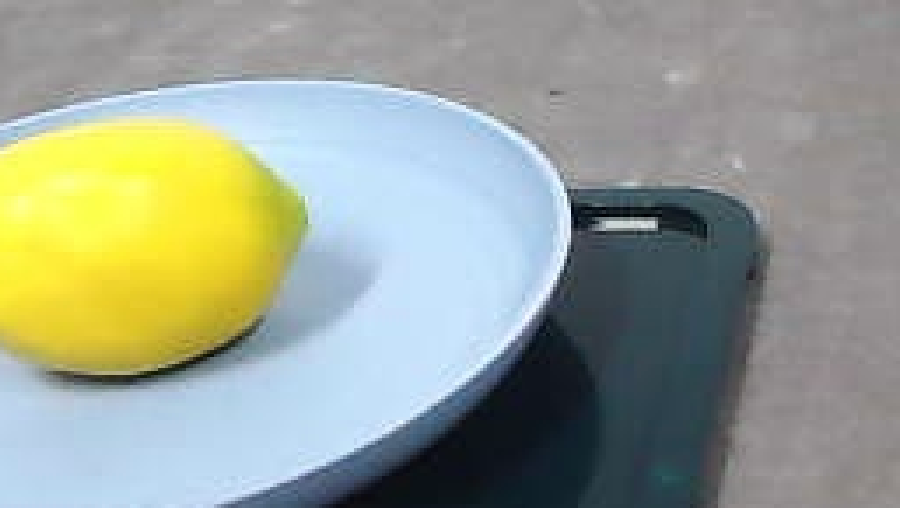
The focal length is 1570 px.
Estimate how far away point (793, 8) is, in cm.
52.6
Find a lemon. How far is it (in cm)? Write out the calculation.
Position in the image: (124, 243)
Opposite edges: (115, 120), (115, 373)
Size in the image = 373 - 120 = 253 px
Actual size ≈ 5.5 cm
Distance from the camera = focal length * actual size / size in the image = 1570 * 5.5 / 253 = 34.1 cm
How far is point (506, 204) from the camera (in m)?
0.382
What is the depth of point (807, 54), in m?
0.496
